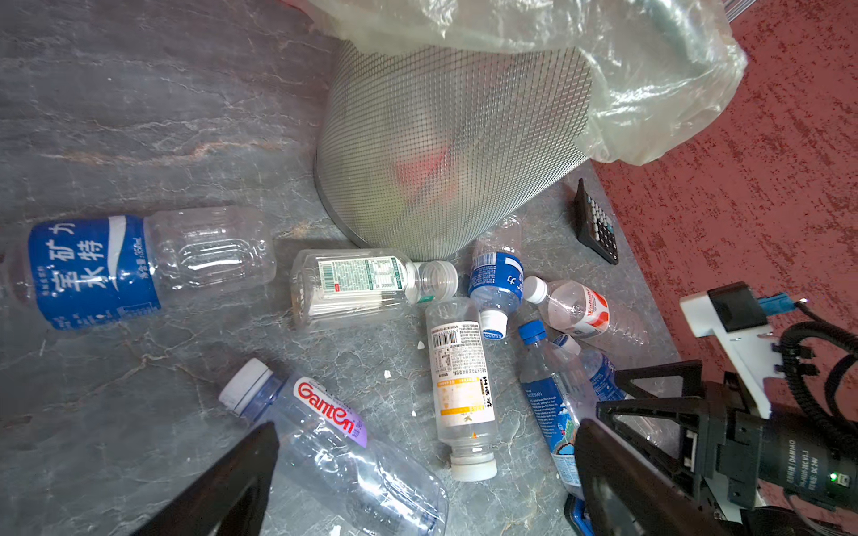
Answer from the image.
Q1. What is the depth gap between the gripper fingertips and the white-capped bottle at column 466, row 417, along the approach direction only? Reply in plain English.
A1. In the gripper's forward direction, the gap from the tips to the white-capped bottle at column 466, row 417 measures 4.6 inches.

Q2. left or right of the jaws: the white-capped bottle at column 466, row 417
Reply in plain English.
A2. The white-capped bottle at column 466, row 417 is positioned to the gripper's right.

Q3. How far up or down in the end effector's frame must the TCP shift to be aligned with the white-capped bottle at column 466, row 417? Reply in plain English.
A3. In the gripper's frame, the vertical correction needed to align with the white-capped bottle at column 466, row 417 is 5.5 inches down.

